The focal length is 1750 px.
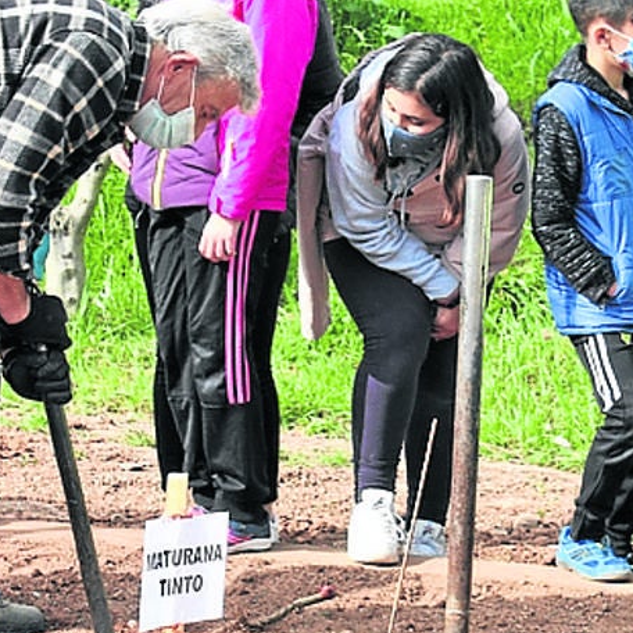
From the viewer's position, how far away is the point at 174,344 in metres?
5.19

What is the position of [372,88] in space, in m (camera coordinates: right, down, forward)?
(0.16, -0.66, 5.04)

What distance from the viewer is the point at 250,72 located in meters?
3.95

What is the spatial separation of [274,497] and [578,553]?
0.92 meters

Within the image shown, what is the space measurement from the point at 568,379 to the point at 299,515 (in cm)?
211

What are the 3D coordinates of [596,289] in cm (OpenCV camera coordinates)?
(80, -8, 504)

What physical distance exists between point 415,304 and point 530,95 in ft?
15.0

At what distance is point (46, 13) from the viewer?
12.3ft

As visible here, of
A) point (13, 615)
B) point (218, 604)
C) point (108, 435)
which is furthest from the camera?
point (108, 435)

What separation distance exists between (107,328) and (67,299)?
34 cm

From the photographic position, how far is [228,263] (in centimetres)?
499

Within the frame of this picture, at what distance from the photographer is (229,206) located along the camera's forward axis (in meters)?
4.89

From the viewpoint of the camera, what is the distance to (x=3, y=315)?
160 inches

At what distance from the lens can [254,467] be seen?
518cm

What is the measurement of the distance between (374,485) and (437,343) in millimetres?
476

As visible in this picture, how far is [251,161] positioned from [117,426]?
3.01m

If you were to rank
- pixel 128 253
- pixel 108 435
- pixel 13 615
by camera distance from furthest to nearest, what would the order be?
pixel 128 253, pixel 108 435, pixel 13 615

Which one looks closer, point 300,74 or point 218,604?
point 218,604

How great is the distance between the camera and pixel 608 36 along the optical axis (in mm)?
5062

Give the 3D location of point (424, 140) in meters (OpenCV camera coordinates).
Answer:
(0.31, -0.50, 4.99)

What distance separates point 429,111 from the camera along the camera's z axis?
194 inches

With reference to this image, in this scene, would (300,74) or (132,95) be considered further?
(300,74)
